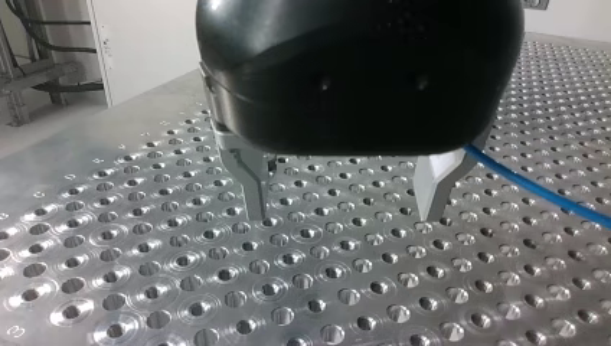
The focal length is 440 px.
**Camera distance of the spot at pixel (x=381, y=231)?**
roughly 8.4 inches

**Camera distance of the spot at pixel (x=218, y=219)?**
roughly 8.4 inches

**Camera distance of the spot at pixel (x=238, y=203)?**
roughly 8.8 inches

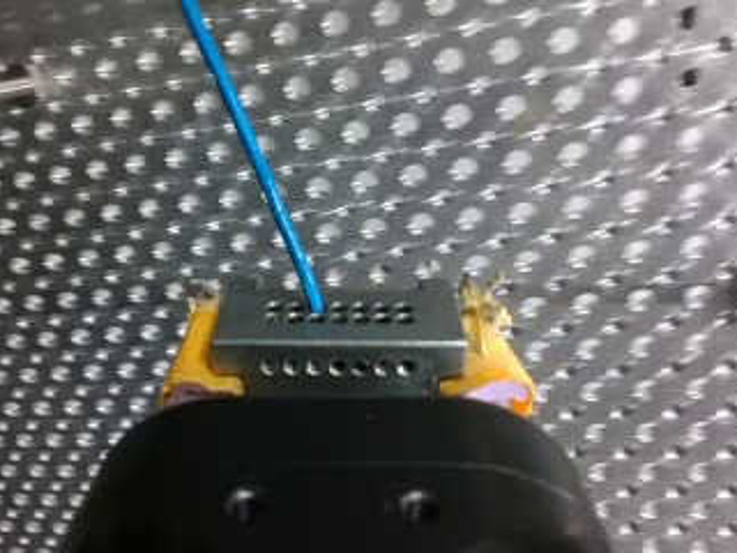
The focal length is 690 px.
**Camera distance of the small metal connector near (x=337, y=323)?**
roughly 4.9 inches

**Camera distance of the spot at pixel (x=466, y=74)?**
roughly 10.1 inches

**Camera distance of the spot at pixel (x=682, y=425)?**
roughly 11.4 inches

